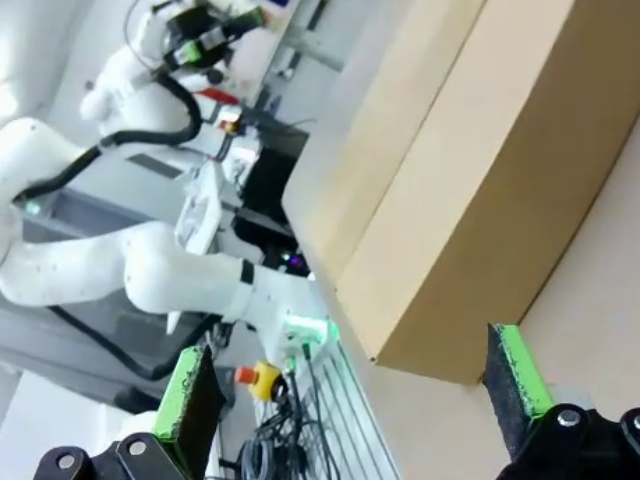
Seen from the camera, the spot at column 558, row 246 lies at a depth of 13.4 in.
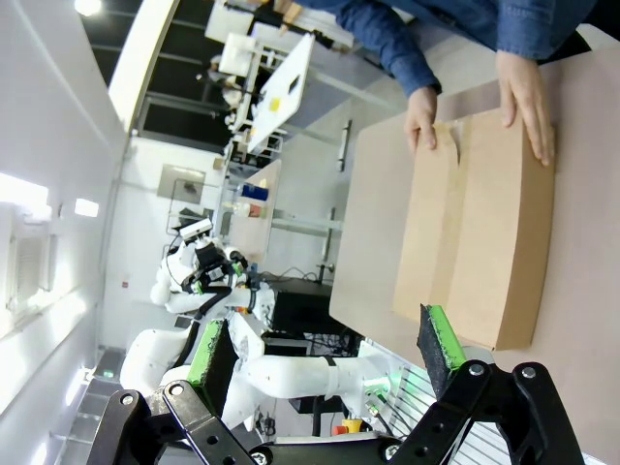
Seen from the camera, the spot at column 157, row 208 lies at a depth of 197.3 in.
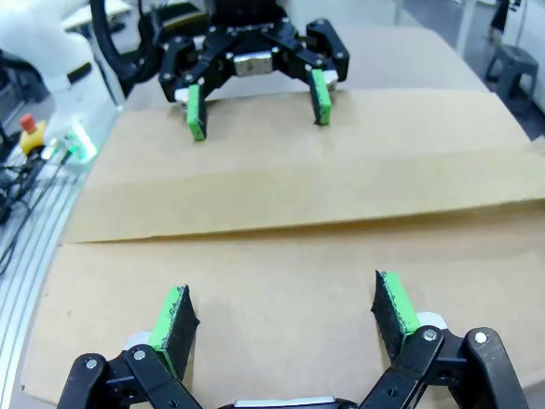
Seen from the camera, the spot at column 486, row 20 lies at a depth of 112.8 in.
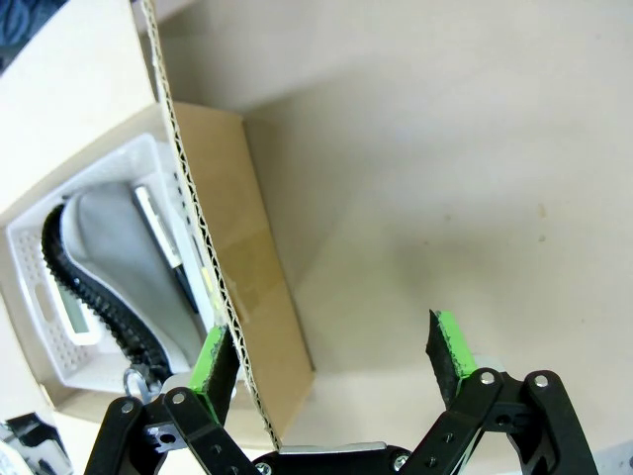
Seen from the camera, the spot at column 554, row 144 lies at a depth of 9.1 in.
